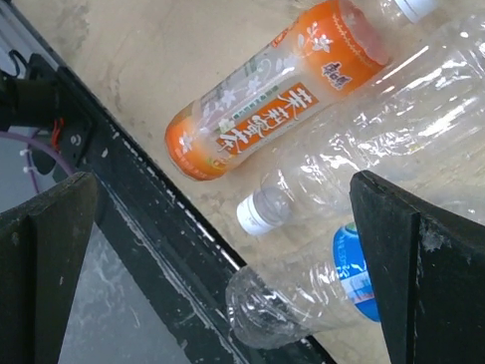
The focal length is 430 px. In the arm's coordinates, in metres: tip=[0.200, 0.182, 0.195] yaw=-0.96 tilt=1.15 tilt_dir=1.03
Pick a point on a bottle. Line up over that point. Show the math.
Bottle: at (326, 54)
Spot straight below the gripper: (407, 173)
Error right in the picture: about -0.026 m
Error up in the picture: about 0.073 m
Picture right, in the arm's axes = (cos(yaw), sin(yaw)) = (cos(-0.96), sin(-0.96)) = (0.574, -0.819)
Picture up, in the arm's axes = (-sin(yaw), cos(yaw)) = (0.819, 0.574)
Move = error right * picture right + error up * picture up = -0.026 * (0.574, -0.819) + 0.073 * (0.819, 0.574) = (0.045, 0.063) m
Target = tip + move = (0.200, 0.182) + (0.045, 0.063) = (0.245, 0.245) m
Distance to move = sqrt(0.045^2 + 0.063^2) = 0.077 m
Lined up before moving (within 0.02 m)? 0.077 >= 0.02, so no
